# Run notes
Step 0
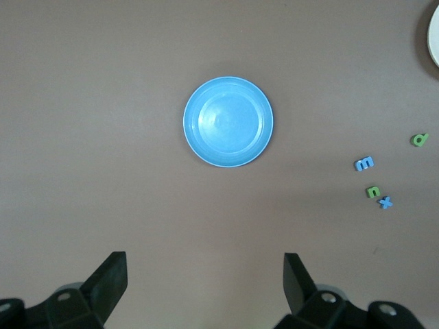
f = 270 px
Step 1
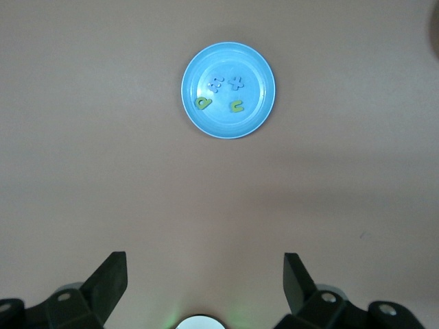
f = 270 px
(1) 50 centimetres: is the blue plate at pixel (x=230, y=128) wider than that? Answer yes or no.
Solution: no
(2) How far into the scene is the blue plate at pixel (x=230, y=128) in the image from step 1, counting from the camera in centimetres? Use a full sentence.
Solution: From the look of it, the blue plate at pixel (x=230, y=128) in the image from step 1 is 59.3 centimetres from the camera.
